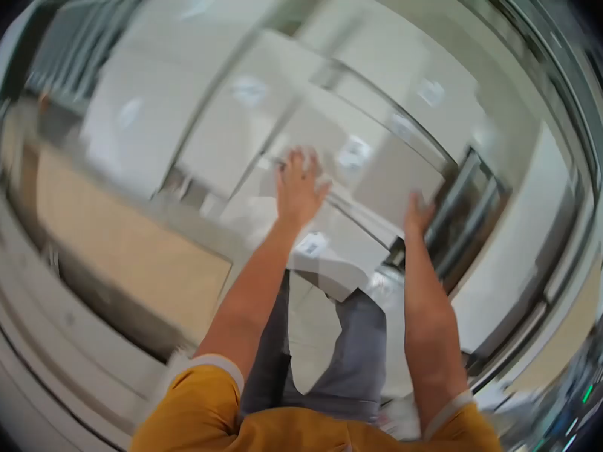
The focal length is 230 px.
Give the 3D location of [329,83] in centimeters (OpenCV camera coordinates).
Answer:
(7.4, -36.1, 50.7)

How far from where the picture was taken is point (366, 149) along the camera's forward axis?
54.7 cm

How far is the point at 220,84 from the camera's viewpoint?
47.4 centimetres

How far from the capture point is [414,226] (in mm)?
496

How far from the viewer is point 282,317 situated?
54.9 centimetres

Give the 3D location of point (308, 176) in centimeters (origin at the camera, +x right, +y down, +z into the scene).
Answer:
(1.6, -11.5, 53.0)

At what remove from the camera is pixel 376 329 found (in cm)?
56.1

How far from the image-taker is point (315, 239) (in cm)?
63.1

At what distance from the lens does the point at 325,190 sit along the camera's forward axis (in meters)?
0.535

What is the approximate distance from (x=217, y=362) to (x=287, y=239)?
0.937 feet

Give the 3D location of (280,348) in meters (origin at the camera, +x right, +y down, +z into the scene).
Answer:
(-0.047, 0.279, 0.473)

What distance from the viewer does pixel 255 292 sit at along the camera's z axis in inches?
14.42

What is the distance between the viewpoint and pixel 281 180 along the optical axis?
0.540 m

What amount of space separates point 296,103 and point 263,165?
179mm
